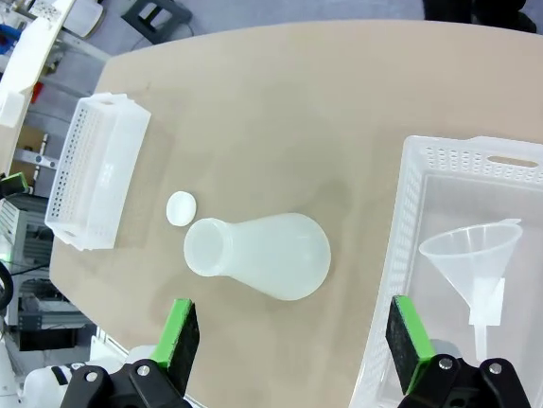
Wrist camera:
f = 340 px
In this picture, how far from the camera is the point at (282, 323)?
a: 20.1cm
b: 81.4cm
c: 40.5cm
c
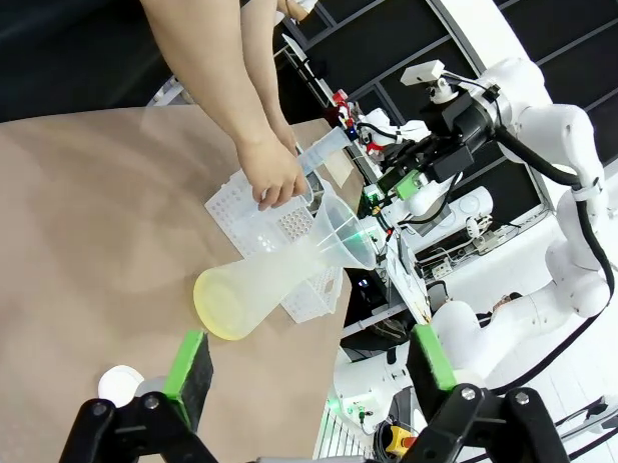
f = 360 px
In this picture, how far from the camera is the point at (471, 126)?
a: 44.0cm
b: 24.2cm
a
